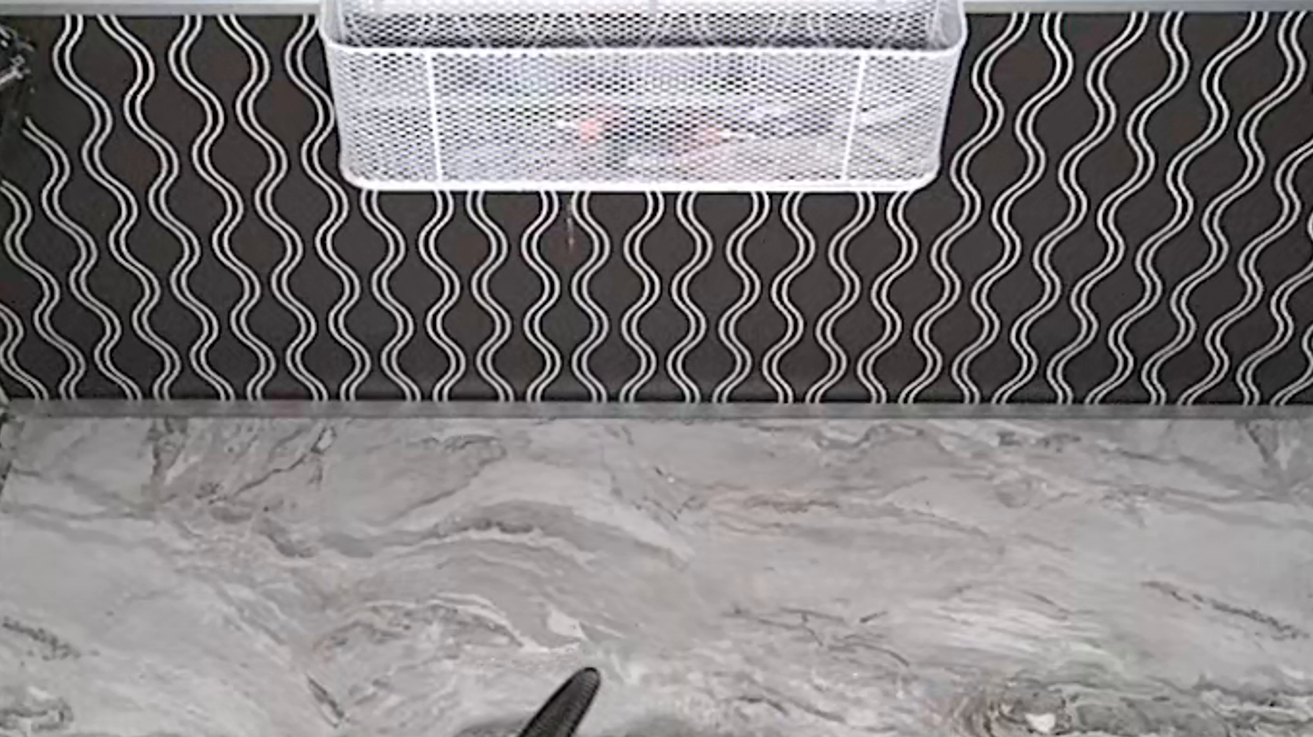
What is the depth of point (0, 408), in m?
1.243
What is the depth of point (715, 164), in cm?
91.8
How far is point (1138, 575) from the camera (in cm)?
112.4
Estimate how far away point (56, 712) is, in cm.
104.0
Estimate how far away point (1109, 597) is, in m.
1.111
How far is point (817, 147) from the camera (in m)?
0.909
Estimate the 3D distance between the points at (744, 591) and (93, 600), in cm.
50.0
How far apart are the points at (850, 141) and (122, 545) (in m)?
0.630
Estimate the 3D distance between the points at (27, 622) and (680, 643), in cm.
49.4
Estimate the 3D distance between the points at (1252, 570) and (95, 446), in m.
0.942
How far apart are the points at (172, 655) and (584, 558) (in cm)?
31.9
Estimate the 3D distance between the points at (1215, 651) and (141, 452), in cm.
86.3
